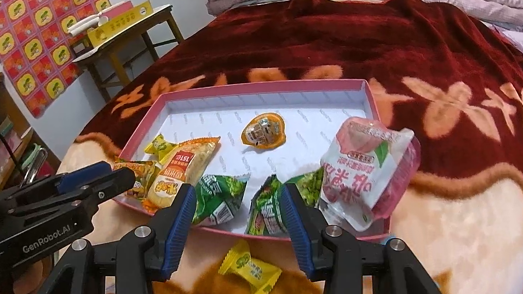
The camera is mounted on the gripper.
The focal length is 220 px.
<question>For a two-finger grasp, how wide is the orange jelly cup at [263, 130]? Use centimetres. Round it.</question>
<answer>Approximately 4 centimetres.</answer>
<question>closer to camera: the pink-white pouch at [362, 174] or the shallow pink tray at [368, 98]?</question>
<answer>The pink-white pouch, by the look of it.</answer>
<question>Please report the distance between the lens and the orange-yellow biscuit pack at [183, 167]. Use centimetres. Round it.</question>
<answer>22 centimetres.</answer>
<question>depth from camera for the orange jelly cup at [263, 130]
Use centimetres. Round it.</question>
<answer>23 centimetres.</answer>
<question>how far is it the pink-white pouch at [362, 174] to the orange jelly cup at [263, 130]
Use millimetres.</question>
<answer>The distance is about 118 millimetres.</answer>
